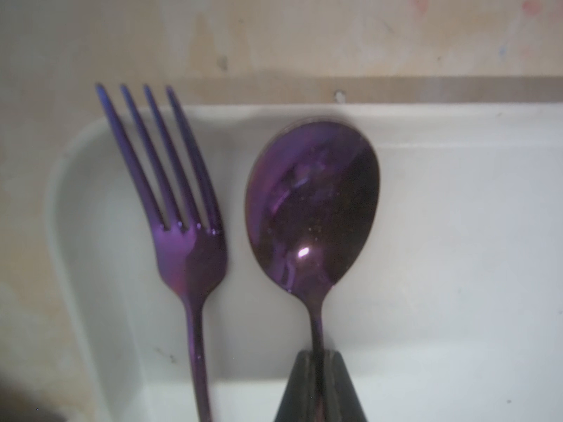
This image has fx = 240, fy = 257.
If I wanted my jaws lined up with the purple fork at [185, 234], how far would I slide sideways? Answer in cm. Left 3.8cm.
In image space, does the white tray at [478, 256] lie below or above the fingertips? Above.
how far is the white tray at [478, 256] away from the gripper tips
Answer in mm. About 72mm.
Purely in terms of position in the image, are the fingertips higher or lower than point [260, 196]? Lower.
